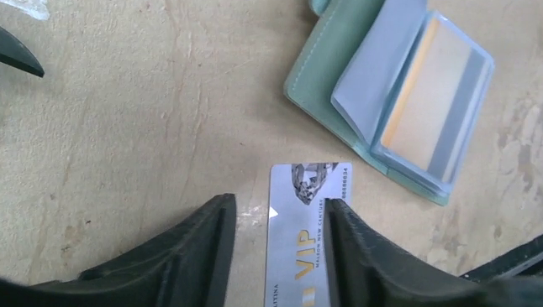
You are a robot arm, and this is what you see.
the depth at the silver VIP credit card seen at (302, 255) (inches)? It's roughly 7.7 inches from the lens.
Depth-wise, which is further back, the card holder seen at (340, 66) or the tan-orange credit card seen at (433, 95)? the tan-orange credit card
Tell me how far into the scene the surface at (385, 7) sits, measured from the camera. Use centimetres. Its depth is about 16.3 centimetres.
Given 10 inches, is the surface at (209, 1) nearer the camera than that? Yes.
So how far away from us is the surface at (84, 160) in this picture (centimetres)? I'd say 13.9 centimetres.
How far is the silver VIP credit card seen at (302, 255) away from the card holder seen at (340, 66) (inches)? My estimate is 4.0 inches.
